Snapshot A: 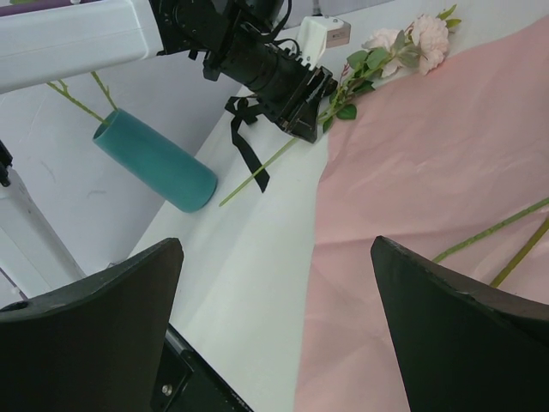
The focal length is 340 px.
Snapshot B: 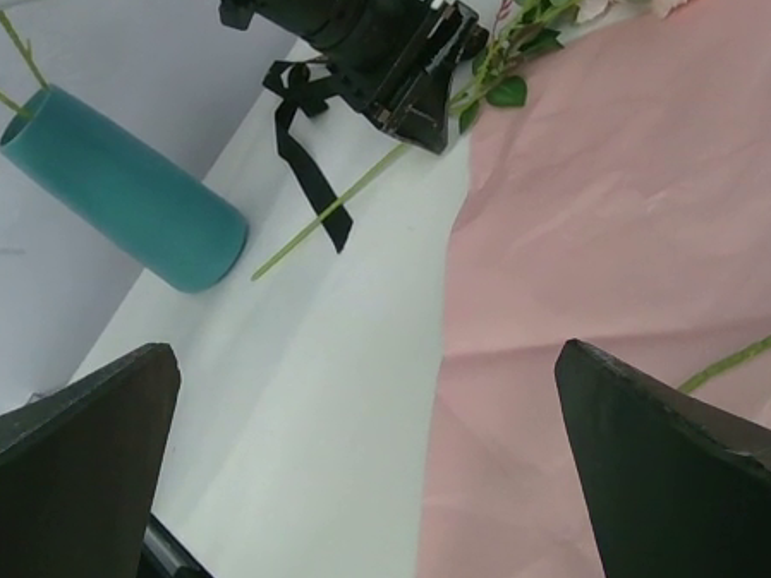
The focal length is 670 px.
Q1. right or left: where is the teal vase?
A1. left

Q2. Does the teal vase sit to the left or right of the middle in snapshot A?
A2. left

